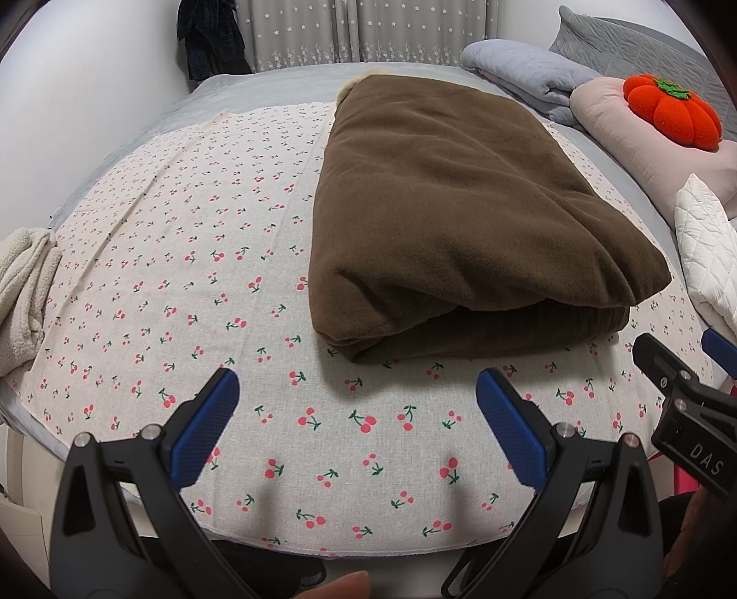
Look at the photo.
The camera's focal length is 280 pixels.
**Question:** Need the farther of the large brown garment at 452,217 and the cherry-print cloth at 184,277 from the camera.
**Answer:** cherry-print cloth

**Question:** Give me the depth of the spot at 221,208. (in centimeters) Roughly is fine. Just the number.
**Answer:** 30

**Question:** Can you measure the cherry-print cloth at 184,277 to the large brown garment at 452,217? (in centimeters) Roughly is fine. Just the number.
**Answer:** 25

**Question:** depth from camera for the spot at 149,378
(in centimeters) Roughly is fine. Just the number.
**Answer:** 19

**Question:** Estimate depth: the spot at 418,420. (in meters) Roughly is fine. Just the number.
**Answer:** 0.18

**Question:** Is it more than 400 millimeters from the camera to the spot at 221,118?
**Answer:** yes

